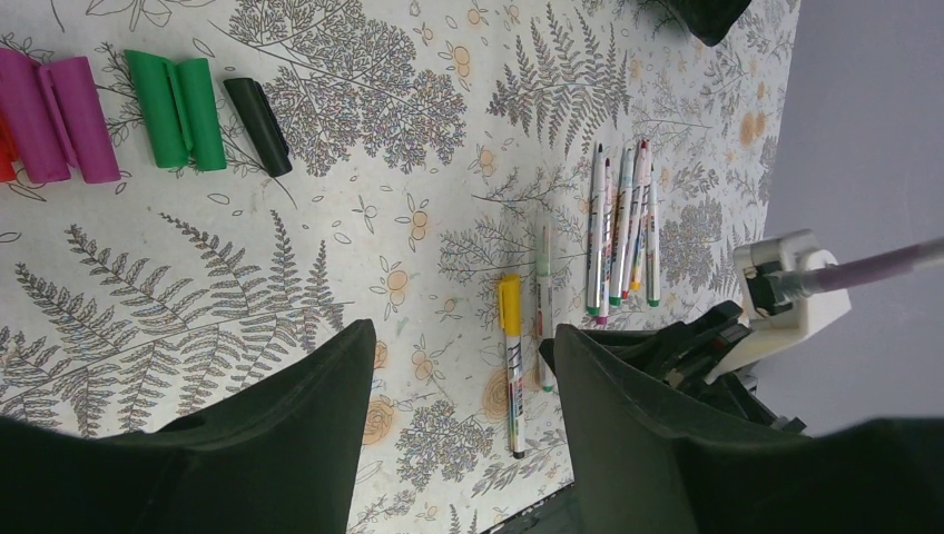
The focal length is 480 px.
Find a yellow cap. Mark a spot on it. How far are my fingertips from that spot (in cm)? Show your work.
Where the fingertips would meet: pixel (467, 332), depth: about 14.9 cm
Yellow cap: pixel (509, 286), depth: about 31.6 cm
Ahead = object depth - fingertip depth = 31.6 - 14.9 = 16.7 cm
Right of the fingertips: about 2.5 cm
Down from the fingertips: about -0.9 cm
Straight-line distance = sqrt(ahead^2 + right^2 + down^2) = sqrt(16.7^2 + 2.5^2 + (-0.9)^2) = 16.9 cm
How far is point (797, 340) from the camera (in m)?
0.205
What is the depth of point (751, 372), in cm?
74.2
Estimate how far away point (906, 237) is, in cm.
57.3
